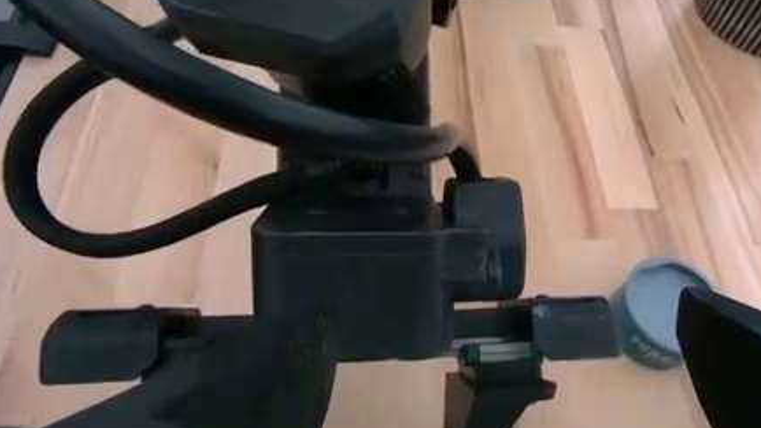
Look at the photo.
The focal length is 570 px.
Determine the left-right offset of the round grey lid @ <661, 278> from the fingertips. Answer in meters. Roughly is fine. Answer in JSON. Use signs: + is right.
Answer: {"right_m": 0.12}
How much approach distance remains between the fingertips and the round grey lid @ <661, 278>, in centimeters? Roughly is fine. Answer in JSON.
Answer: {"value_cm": 23}
